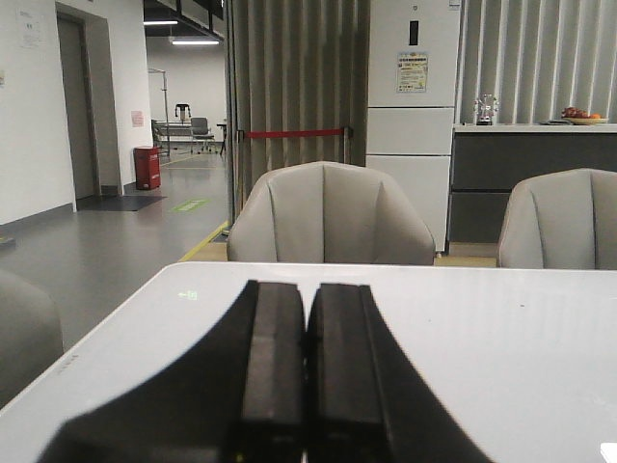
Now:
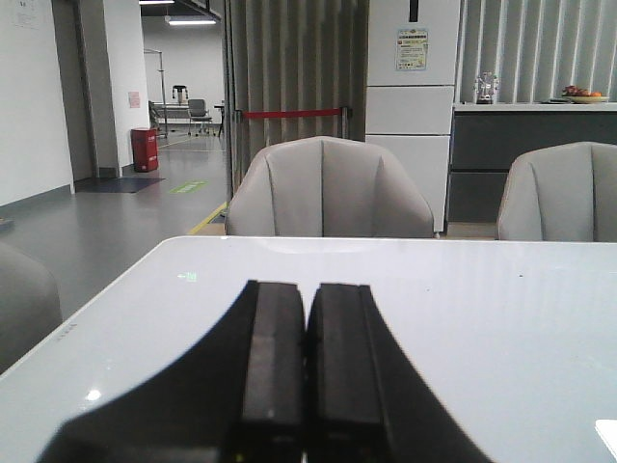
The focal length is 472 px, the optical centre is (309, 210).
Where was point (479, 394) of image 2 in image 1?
[481, 433]
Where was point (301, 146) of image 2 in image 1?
[302, 171]
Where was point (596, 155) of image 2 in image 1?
[595, 183]
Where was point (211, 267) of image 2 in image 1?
[213, 295]
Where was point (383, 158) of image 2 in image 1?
[383, 183]
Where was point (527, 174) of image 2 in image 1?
[528, 201]
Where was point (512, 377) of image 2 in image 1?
[514, 415]
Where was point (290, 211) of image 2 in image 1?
[292, 236]
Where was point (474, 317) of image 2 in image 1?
[476, 350]
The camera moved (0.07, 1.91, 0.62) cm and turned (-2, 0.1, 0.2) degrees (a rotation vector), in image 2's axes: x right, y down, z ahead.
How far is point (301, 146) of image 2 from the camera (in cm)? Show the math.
Match in image 1: (302, 171)
Lens distortion: small
With the camera's turn undone = (302, 171) rotated by (2, -0.1, -0.2) degrees = (301, 154)
Disparity in y = 154 - 146 = 8 px, too small to triangulate
Depth by eye: about 122.4 cm
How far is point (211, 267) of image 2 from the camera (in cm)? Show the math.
Match in image 1: (213, 295)
Lens distortion: small
With the camera's turn undone = (213, 295) rotated by (2, -0.1, -0.2) degrees = (213, 278)
Disparity in y = 278 - 267 = 11 px
Pixels from centre = 278 - 210 = 68 px
Depth = (focal length * move down - pixels from centre * move ahead) / disparity = (472 * 1.91 - 68 * 0.62) / 11 = (901.52 - 42.16) / 11 = 859.36 / 11 = 78.1 cm
